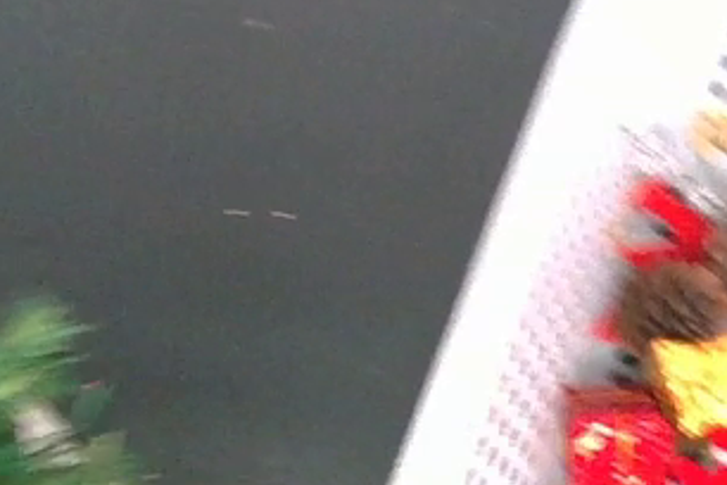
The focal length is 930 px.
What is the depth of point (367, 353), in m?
0.382
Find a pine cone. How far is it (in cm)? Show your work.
Position in the image: (675, 300)
Endpoints: (619, 315), (726, 292)
Span in pixels = sqrt((726 - 619)**2 + (315 - 292)**2) = 109 px
Actual span ~ 3.9 cm
Depth = focal length * actual span / span in pixels = 930 * 3.9 / 109 = 33.3 cm
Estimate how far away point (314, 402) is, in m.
0.376
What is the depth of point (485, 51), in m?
0.434
